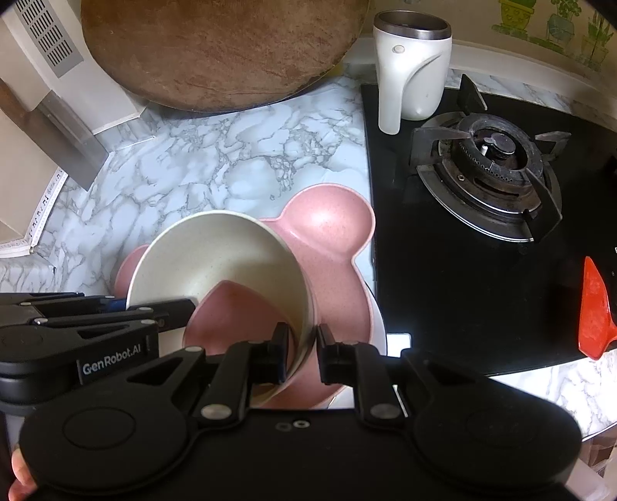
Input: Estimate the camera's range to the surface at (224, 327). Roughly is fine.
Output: 163 millimetres
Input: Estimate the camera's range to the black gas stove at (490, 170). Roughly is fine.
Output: 233 millimetres
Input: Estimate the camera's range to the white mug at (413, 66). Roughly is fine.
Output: 226 millimetres
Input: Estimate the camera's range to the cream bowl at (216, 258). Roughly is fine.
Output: 169 millimetres
